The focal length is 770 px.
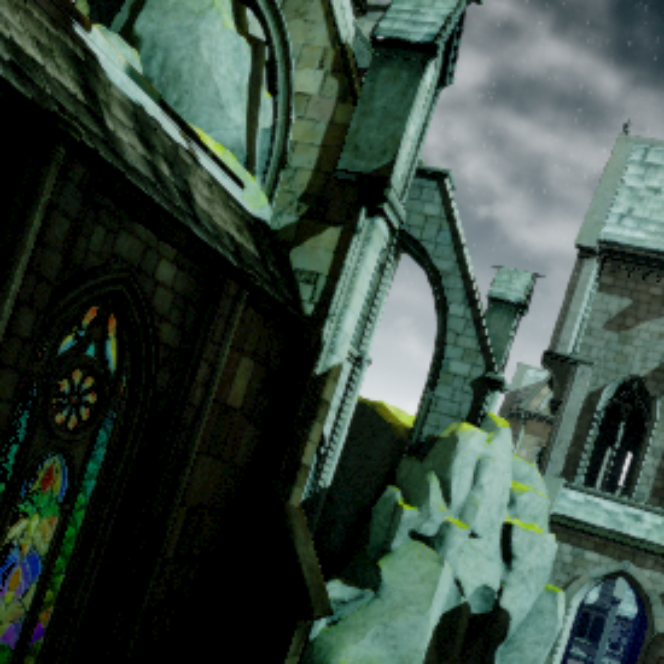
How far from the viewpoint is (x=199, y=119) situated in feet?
44.7

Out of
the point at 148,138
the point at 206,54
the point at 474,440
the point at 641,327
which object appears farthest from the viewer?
the point at 641,327

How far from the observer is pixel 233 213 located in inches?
461

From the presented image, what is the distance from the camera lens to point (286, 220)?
13162mm

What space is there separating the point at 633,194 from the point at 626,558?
1372cm

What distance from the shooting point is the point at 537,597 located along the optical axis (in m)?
22.2

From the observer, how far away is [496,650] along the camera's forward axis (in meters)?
21.6

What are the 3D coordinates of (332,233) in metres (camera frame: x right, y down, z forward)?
(0.04, -1.46, 12.81)

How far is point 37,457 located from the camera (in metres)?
8.02

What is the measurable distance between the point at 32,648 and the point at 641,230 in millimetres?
25485

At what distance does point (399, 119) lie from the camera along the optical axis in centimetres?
1279

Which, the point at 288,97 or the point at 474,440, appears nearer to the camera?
the point at 288,97

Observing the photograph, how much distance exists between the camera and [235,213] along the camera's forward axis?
11.8m

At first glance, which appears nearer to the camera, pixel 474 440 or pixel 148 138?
pixel 148 138

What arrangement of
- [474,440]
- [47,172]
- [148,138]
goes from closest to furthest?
[47,172] → [148,138] → [474,440]

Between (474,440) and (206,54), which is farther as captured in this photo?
(474,440)

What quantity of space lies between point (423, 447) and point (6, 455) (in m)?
14.4

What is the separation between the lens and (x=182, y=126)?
436 inches

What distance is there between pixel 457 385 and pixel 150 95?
15.0 metres

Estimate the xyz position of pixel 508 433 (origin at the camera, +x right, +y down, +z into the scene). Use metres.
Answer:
(5.33, 3.11, 22.76)

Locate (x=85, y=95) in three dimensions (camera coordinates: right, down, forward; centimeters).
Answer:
(-242, -226, 854)

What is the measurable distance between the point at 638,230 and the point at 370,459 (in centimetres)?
1304

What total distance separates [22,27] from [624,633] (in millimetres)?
47873
